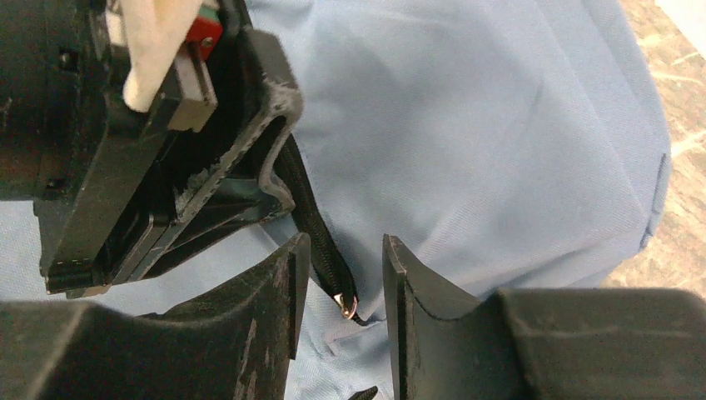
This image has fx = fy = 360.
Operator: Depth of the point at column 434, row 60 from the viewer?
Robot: Approximately 17.9 cm
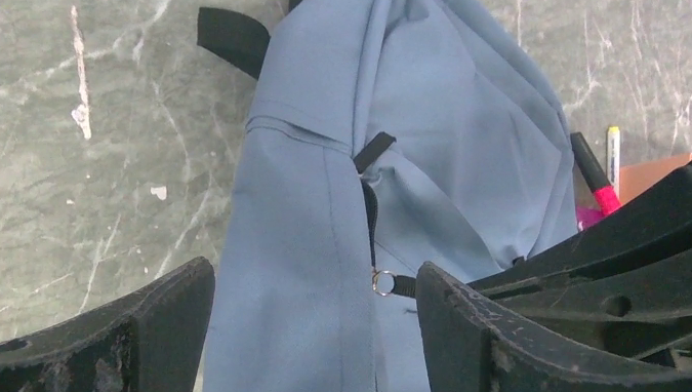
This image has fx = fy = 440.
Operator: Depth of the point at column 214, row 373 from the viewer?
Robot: Approximately 22.2 cm
